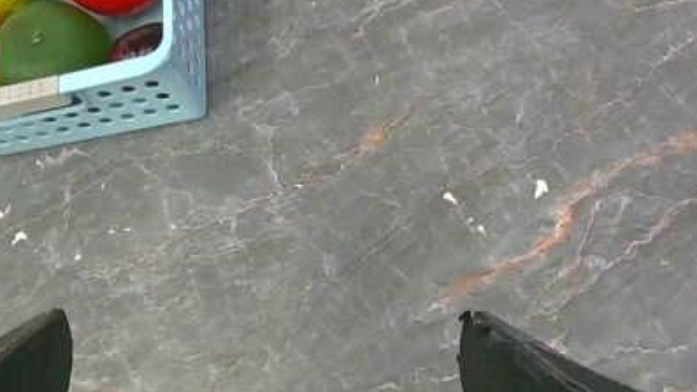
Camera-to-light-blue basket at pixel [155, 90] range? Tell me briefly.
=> Looks like 15.2 inches.
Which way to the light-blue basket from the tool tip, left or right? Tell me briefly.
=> Left!
